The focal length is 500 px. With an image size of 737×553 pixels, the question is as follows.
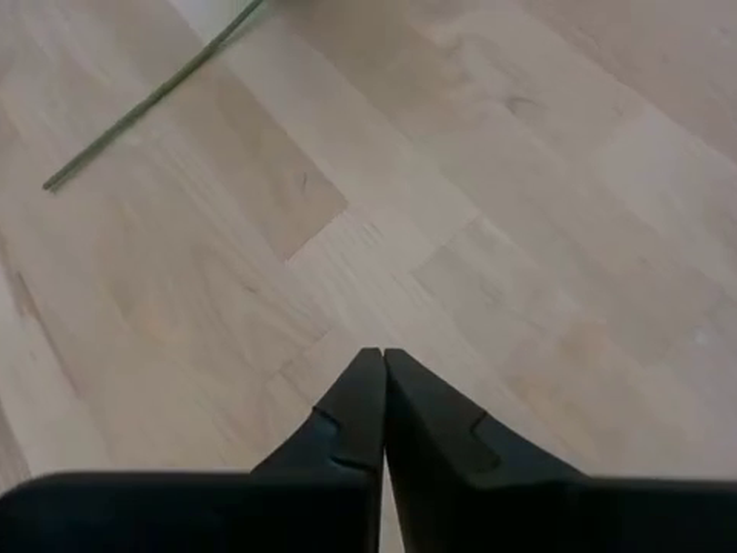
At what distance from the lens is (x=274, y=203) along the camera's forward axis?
0.279 m

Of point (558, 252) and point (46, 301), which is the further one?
point (46, 301)

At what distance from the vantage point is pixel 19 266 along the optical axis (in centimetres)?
30.6

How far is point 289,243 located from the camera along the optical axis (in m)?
0.270

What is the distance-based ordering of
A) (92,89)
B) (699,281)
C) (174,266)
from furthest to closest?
(92,89) > (174,266) > (699,281)

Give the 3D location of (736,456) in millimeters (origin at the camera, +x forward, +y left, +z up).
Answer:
(205, -146, -72)

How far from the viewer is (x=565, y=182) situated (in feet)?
0.813

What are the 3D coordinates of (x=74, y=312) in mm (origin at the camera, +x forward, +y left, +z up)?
(289, 178, -22)

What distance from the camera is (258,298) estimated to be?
0.871 ft

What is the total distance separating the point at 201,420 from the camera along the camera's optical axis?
0.255 meters

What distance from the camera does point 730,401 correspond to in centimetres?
21.1

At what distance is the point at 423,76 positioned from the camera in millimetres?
279

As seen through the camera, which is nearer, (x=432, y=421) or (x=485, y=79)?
(x=432, y=421)

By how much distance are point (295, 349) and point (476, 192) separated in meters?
0.122

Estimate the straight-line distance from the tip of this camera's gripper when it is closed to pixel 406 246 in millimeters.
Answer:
151

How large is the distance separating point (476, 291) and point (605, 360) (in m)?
0.063

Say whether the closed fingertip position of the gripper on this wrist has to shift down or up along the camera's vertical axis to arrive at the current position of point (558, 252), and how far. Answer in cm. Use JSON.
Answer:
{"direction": "up", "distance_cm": 3.0}

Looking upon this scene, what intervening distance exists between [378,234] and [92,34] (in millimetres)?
269

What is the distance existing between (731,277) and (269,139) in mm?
240

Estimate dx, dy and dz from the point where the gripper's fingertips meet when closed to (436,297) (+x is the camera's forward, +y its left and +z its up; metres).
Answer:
(0.137, -0.029, 0.009)

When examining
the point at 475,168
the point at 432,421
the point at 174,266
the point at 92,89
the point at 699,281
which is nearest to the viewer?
the point at 432,421

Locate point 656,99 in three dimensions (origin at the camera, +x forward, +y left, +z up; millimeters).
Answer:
(249, -140, 86)

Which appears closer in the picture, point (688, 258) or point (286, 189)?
point (688, 258)

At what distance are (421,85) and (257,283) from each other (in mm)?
143

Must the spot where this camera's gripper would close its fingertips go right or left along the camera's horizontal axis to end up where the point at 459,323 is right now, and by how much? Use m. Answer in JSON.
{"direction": "right", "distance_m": 0.040}

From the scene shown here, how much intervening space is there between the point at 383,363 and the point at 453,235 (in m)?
0.166

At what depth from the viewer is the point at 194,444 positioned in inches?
9.93
